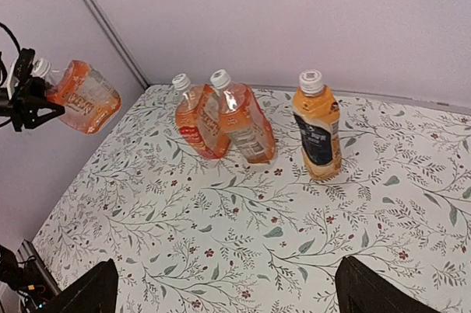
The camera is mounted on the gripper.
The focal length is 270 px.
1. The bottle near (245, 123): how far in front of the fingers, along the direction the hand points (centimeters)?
35.1 centimeters or so.
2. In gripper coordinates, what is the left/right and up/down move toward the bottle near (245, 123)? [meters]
Move the gripper 0.038 meters right and 0.074 meters down.
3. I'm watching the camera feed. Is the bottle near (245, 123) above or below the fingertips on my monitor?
In the photo, the bottle near (245, 123) is above the fingertips.
